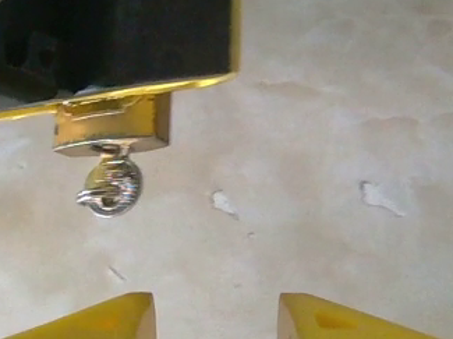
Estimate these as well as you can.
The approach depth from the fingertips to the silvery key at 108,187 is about 3.9cm.
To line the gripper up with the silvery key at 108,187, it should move 2.5cm to the left and 0.1cm up.
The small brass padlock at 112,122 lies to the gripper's left.
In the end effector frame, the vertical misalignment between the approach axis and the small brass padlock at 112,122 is 1.6cm up.
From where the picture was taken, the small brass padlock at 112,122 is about 12.6cm away.
